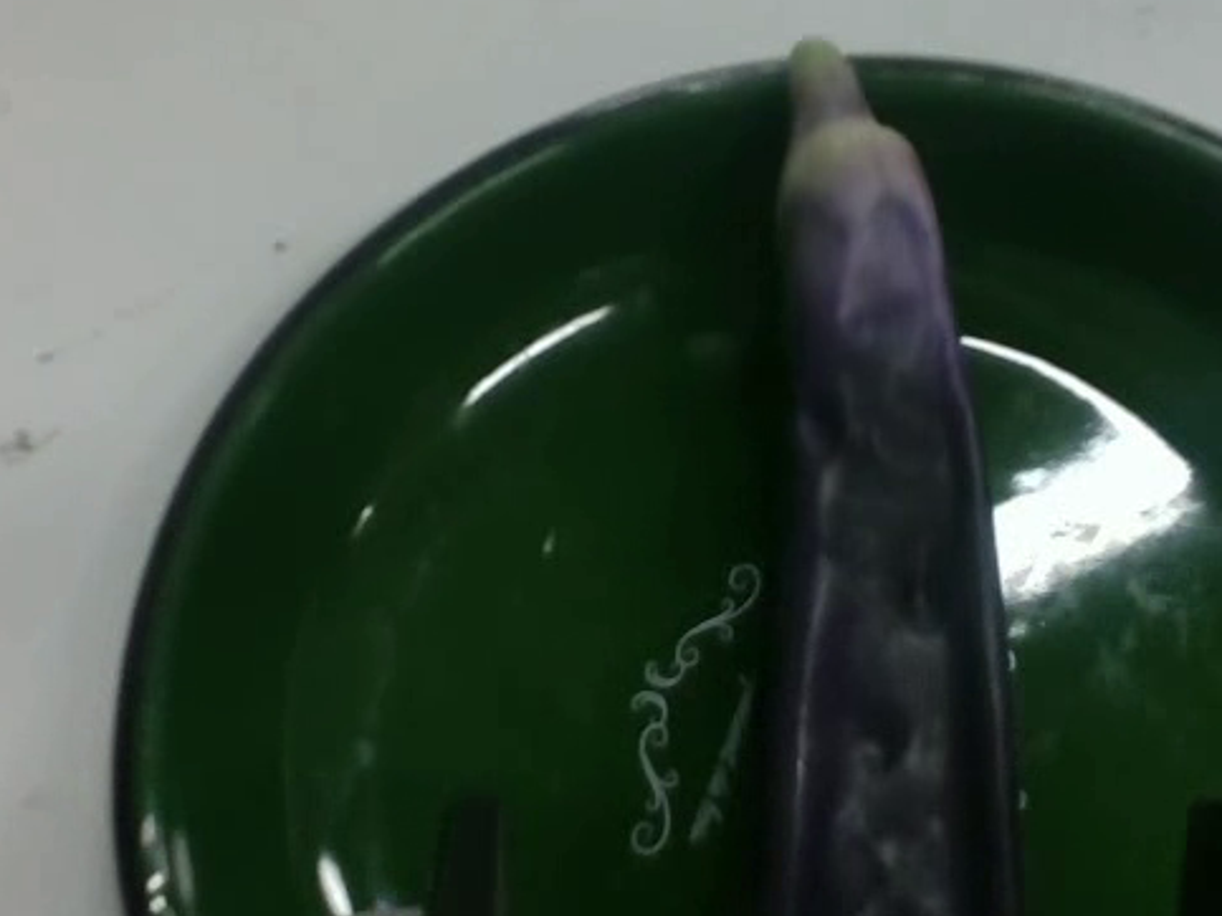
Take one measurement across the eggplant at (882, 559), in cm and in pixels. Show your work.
True span ≈ 3.2 cm
Opposite edges: (785, 559), (995, 559)
Apparent span = 995 - 785 = 210 px
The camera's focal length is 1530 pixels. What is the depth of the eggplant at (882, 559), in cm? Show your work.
Distance from the camera = focal length × true span / apparent span = 1530 × 3.2 / 210 = 23.3 cm
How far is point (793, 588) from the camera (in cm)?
24.2
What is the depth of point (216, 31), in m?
0.334
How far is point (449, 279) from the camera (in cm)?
27.7
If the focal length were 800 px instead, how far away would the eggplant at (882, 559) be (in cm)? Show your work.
Distance from the camera = focal length × true span / apparent span = 800 × 3.2 / 210 = 12.2 cm
